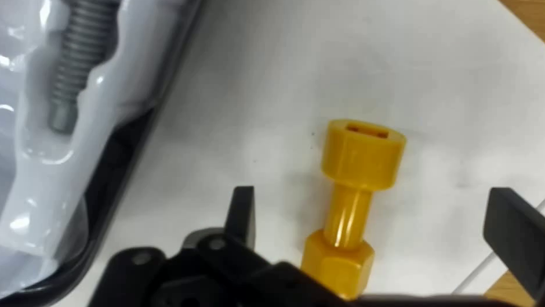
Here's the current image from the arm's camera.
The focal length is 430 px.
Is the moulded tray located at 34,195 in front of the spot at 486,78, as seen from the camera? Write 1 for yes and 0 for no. 1
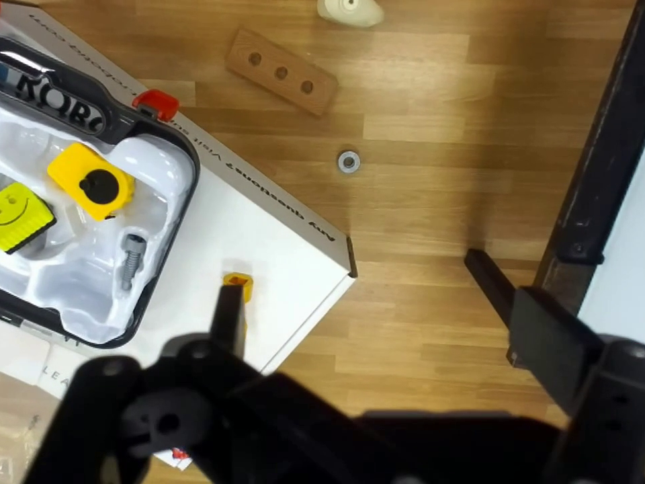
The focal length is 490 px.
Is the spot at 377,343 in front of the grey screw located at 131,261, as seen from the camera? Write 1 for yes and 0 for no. 0
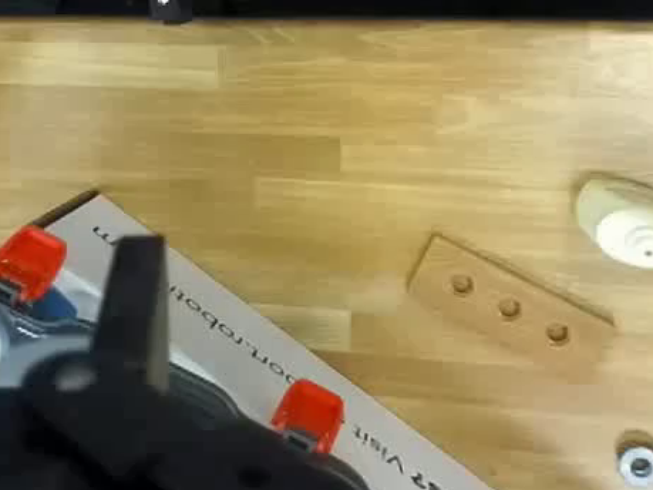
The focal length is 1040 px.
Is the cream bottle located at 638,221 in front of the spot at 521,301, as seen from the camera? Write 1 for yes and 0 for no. 1
